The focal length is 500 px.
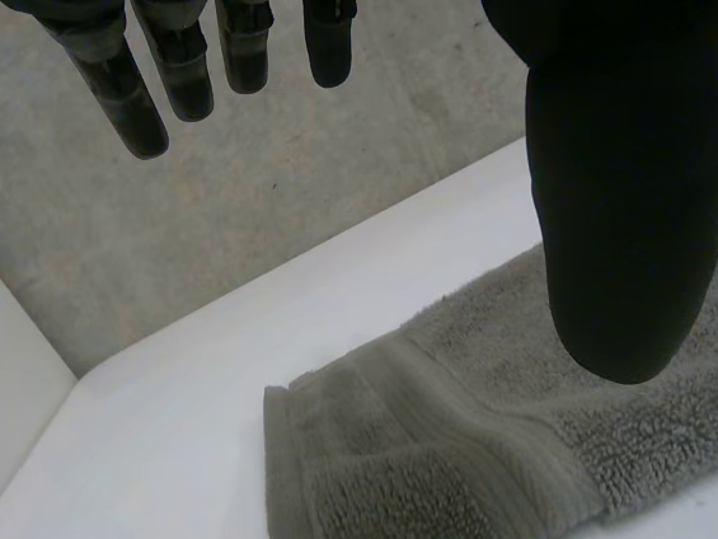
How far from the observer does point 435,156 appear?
2.336ft

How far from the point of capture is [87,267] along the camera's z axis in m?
0.642

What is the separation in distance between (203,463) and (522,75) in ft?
2.143

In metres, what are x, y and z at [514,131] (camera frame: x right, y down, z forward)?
(0.224, -0.200, 0.729)

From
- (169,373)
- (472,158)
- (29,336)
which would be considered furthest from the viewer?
(472,158)

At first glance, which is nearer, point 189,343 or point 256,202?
point 189,343

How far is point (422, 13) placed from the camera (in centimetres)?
66.1

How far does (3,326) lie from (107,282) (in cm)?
12.8

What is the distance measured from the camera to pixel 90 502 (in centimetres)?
34.9

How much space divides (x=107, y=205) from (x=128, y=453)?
35.9cm

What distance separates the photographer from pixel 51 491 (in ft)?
1.286

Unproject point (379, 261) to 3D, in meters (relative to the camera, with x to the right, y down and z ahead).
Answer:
(0.022, -0.009, 0.538)

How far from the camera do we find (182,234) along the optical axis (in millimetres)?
659

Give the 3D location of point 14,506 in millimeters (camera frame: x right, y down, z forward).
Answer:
(-284, 196, 399)

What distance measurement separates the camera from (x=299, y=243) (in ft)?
2.285

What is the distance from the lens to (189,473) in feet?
1.063

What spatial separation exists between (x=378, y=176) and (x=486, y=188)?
0.165 metres

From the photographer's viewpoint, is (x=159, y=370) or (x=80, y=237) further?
(x=80, y=237)

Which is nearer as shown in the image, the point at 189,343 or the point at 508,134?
the point at 189,343

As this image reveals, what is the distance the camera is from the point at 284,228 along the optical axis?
68.8 centimetres

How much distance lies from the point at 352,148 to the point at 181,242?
264 mm

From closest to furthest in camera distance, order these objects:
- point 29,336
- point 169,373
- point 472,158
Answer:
1. point 169,373
2. point 29,336
3. point 472,158

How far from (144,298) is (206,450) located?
384mm
